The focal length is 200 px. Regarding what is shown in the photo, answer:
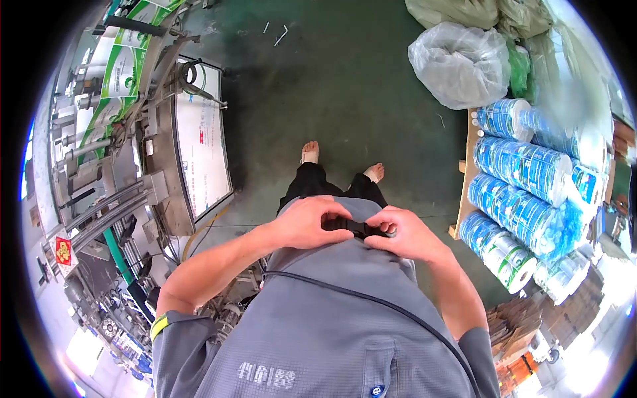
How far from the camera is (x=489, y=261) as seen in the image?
1080 mm

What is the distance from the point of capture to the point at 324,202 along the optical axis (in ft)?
1.122

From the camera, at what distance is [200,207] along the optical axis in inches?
36.44

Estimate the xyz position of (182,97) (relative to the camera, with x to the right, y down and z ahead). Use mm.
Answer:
(-757, -558, 684)

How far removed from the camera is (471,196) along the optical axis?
1.308m

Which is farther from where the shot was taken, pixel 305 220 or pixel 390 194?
pixel 390 194

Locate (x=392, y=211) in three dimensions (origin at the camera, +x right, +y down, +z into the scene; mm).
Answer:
(102, 4, 353)

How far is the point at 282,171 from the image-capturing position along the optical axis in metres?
1.416

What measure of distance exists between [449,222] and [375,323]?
169.1cm

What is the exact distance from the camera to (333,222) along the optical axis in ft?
1.214

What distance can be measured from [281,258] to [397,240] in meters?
0.207

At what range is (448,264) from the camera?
29.9 centimetres

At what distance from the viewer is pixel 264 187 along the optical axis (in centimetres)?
143.8

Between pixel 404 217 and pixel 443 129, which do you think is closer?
pixel 404 217

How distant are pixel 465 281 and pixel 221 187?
131.8 centimetres

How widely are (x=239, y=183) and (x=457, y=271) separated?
152.0 cm

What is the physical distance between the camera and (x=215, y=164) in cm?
108.0

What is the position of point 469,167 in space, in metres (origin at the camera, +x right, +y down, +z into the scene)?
(1.010, -0.314, 1.261)

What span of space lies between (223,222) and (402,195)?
1473mm

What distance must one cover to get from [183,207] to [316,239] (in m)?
0.850
